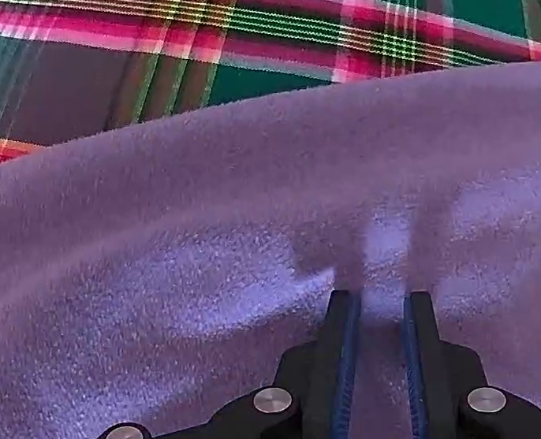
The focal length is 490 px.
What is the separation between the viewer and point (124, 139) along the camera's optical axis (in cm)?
13.1

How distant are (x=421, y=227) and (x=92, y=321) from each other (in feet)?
0.306

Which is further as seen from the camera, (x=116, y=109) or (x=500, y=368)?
(x=116, y=109)

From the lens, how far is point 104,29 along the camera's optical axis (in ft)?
0.505

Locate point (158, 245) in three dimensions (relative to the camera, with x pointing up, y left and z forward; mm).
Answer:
(-7, 30, 126)

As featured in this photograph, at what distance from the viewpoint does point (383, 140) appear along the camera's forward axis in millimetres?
141

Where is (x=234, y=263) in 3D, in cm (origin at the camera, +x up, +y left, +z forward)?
(-1.1, 0.9, 12.6)

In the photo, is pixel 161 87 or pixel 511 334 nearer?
pixel 511 334

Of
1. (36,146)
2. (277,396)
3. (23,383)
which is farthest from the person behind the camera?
(36,146)

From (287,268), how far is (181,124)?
0.049 meters

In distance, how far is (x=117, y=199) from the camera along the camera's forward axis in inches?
5.09

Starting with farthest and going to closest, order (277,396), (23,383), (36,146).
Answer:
(36,146) > (23,383) > (277,396)

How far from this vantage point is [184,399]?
120 millimetres

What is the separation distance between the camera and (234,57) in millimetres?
154

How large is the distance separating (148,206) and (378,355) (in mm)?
73

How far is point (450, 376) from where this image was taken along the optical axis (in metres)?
0.090

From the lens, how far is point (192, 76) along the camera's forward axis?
151mm

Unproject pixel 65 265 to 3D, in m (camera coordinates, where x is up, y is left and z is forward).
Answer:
(-0.013, 0.056, 0.123)

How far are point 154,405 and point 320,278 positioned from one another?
2.21 inches

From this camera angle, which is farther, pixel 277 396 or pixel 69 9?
pixel 69 9

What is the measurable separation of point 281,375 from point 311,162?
6.3 centimetres

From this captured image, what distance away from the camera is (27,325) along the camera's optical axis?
0.117 meters

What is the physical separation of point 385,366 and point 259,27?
4.54 inches
